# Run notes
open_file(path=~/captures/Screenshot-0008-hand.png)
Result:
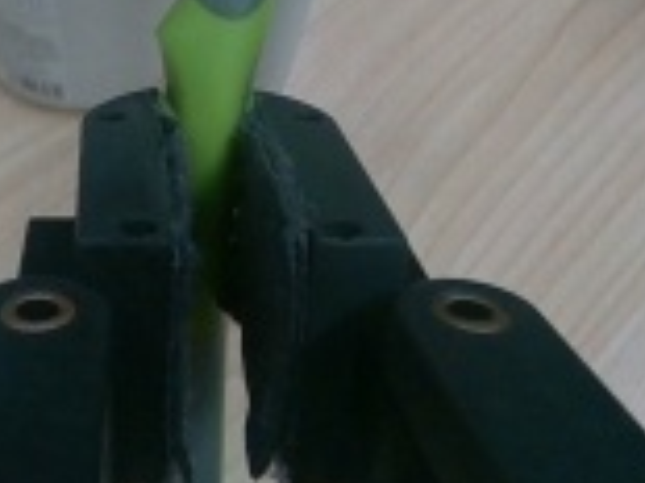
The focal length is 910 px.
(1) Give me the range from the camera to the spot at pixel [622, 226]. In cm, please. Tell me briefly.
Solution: Depth: 29.4 cm.
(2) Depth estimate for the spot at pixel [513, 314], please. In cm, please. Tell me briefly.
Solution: Close to 7.8 cm.
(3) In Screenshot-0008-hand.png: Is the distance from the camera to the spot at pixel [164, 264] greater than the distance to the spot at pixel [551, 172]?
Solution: Nope.
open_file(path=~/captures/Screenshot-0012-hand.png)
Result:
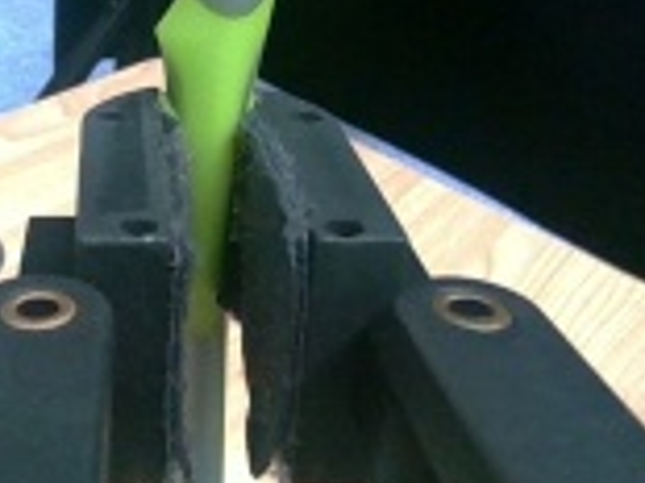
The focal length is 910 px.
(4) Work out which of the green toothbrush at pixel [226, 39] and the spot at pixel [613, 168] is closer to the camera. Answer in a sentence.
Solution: The green toothbrush at pixel [226, 39] is closer to the camera.
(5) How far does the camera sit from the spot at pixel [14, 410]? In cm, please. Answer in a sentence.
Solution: It's 6.1 cm away.
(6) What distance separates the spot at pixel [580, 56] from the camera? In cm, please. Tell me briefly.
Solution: Approximately 123.9 cm.
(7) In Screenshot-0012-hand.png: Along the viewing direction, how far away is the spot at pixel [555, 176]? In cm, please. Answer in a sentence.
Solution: Its depth is about 131.9 cm.
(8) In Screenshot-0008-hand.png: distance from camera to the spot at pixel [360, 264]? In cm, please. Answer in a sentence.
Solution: It's 8.1 cm away.
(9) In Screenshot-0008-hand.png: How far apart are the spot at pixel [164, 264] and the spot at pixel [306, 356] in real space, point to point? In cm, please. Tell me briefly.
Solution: Somewhere around 1.5 cm.
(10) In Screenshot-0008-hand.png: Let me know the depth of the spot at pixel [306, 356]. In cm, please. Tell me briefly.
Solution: Approximately 8.3 cm.
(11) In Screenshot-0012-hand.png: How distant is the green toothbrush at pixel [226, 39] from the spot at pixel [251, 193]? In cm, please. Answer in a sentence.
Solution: I'd say 1.7 cm.
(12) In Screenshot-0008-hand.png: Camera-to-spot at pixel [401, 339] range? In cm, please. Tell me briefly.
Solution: 7.7 cm, roughly.
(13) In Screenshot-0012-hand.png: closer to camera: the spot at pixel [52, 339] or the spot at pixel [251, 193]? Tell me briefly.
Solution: the spot at pixel [52, 339]
